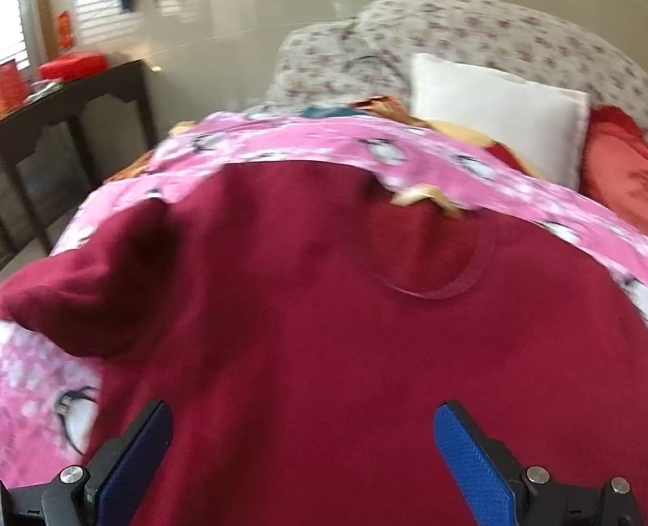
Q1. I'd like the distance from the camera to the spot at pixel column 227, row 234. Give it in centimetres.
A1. 22.7 centimetres

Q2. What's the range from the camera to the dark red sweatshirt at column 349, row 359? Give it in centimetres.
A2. 18.1 centimetres

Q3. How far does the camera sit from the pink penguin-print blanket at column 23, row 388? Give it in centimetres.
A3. 16.8 centimetres

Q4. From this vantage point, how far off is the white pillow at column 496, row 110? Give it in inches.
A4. 22.5 inches

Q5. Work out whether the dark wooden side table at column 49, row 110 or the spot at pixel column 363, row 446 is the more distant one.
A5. the dark wooden side table at column 49, row 110

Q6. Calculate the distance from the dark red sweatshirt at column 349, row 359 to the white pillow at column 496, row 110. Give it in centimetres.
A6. 64.1 centimetres

